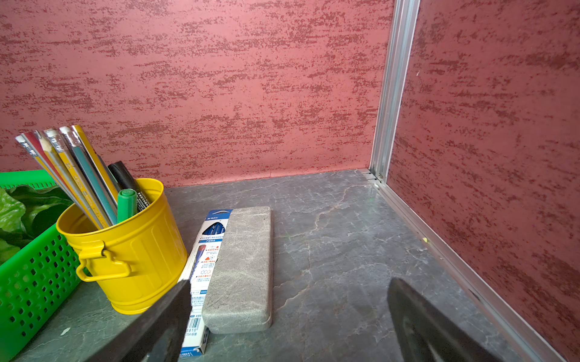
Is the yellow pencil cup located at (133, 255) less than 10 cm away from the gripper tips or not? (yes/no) no
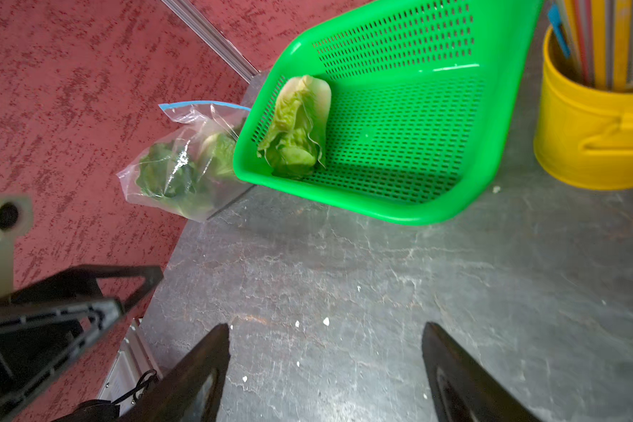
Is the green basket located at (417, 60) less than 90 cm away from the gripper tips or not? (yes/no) yes
